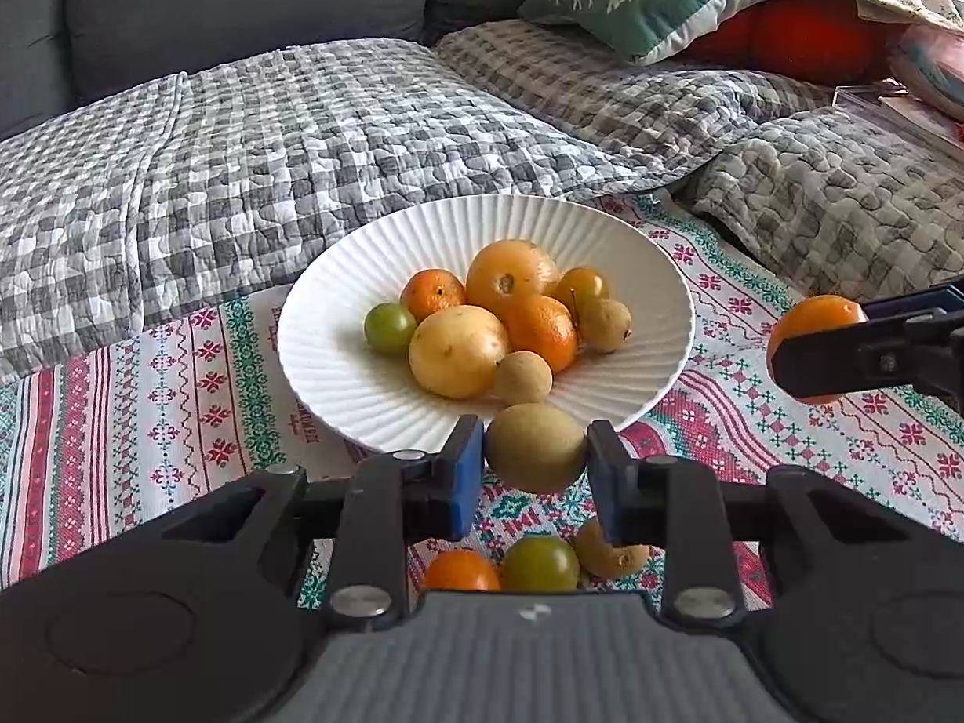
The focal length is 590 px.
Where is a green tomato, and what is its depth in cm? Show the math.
Location: (387, 325)
Edge pixels: (379, 352), (398, 303)
Size in pixels = sqrt((398 - 379)^2 + (352 - 303)^2) = 53 px
Physical size: about 2.7 cm
Distance = focal length * physical size / size in pixels = 590 * 2.7 / 53 = 30.1 cm
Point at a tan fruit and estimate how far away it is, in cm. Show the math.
Location: (457, 350)
Edge pixels: (437, 394), (477, 307)
Size in pixels = sqrt((477 - 437)^2 + (394 - 307)^2) = 96 px
Physical size: about 4.6 cm
Distance = focal length * physical size / size in pixels = 590 * 4.6 / 96 = 28.3 cm
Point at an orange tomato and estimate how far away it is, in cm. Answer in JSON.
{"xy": [815, 314], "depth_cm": 16.0}
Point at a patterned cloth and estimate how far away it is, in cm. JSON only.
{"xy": [100, 477], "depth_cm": 23.4}
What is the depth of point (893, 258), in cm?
32.5
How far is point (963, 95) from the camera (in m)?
0.435
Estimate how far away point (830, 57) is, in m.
0.525
